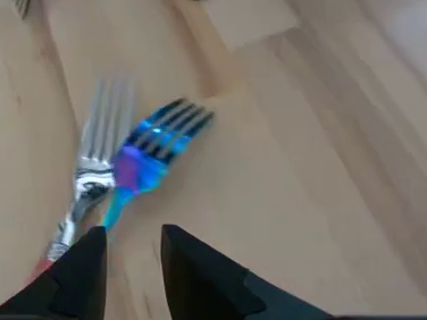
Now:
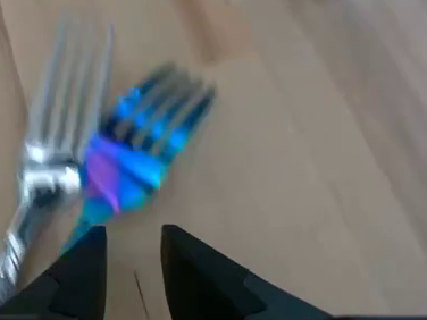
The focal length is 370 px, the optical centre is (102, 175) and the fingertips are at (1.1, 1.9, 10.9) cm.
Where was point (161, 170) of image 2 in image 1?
[168, 164]
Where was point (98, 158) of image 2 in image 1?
[124, 160]
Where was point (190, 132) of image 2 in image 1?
[190, 140]
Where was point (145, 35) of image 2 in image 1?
[163, 80]
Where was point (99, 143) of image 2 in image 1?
[125, 151]
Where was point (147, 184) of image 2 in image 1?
[158, 174]
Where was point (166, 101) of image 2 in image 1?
[173, 122]
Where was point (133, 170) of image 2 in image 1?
[149, 165]
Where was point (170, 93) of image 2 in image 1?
[177, 117]
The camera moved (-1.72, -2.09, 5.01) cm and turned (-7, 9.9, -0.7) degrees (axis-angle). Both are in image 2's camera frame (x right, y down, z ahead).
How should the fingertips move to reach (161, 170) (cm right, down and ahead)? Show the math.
Same point in image 1: (168, 164)
Lens distortion: small
Corrected for the turn = (168, 164) rotated by (7, -9.9, 0.7) degrees = (104, 119)
Shift in x = 104 − 161 = -57 px
Pixels from centre = 104 − 102 = 2 px
Depth = (focal length × move right − pixels from centre × move ahead) ÷ shift = (370 × (-1.72) − 2 × 5.01) ÷ (-57) = (-636.4 − 10.02) ÷ (-57) = -646.42 ÷ (-57) = 11.3 cm
Right of the camera = (x − centre x) × depth ÷ focal length = (161 − 102) × 11.3 ÷ 370 = 1.8 cm
Down from the camera = (y − centre y) × depth ÷ focal length = (170 − 175) × 11.3 ÷ 370 = -0.2 cm
From the fingertips = (right, down, depth) − fingertips = (1.8, -0.2, 11.3) − (1.1, 1.9, 10.9) = (0.7, -2.1, 0.4) cm
Between the fingers? maybe
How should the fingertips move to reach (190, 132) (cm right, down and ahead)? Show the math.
Same point in image 1: (190, 140)
Lens distortion: small
Corrected for the turn = (190, 140) rotated by (7, -9.9, 0.7) degrees = (126, 96)
Shift in x = 126 − 190 = -64 px
Pixels from centre = 126 − 102 = 24 px
Depth = (focal length × move right − pixels from centre × move ahead) ÷ shift = (370 × (-1.72) − 24 × 5.01) ÷ (-64) = (-636.4 − 120.24) ÷ (-64) = -756.64 ÷ (-64) = 11.8 cm
Right of the camera = (x − centre x) × depth ÷ focal length = (190 − 102) × 11.8 ÷ 370 = 2.8 cm
Down from the camera = (y − centre y) × depth ÷ focal length = (132 − 175) × 11.8 ÷ 370 = -1.4 cm
From the fingertips = (right, down, depth) − fingertips = (2.8, -1.4, 11.8) − (1.1, 1.9, 10.9) = (1.7, -3.3, 0.9) cm
Between the fingers? no
